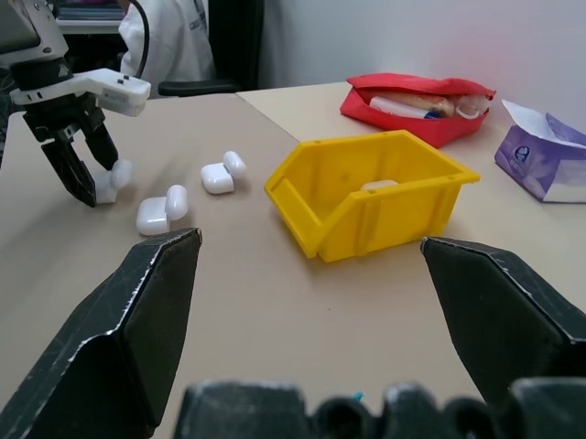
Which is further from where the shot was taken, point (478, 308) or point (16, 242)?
point (16, 242)

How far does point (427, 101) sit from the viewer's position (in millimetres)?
576

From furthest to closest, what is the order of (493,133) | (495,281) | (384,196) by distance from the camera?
(493,133), (384,196), (495,281)

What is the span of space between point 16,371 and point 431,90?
0.600m

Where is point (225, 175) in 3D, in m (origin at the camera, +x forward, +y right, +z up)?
(0.409, -0.073, 0.049)

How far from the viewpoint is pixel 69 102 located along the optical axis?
1.077 feet

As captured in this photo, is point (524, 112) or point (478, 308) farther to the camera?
point (524, 112)

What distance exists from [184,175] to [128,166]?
69 millimetres

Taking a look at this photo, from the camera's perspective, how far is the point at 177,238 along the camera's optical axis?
0.083 metres

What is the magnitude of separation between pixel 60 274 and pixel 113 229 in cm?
6.7

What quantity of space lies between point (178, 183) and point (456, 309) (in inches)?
15.21

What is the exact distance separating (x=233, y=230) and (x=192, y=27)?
1.044m

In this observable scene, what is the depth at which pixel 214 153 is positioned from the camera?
0.497 m

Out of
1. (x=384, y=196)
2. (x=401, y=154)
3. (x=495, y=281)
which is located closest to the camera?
(x=495, y=281)

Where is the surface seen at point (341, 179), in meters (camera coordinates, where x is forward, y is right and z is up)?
(0.404, 0.058, 0.043)

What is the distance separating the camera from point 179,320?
7.8 centimetres

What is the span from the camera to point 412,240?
356 mm

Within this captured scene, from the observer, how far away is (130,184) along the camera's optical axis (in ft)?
1.367

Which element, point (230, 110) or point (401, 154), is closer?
point (401, 154)

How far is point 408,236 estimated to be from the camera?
348mm

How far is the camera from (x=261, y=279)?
0.304 m

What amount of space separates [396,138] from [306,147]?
0.116m

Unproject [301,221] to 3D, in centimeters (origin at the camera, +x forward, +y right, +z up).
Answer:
(31.8, 1.0, -0.3)
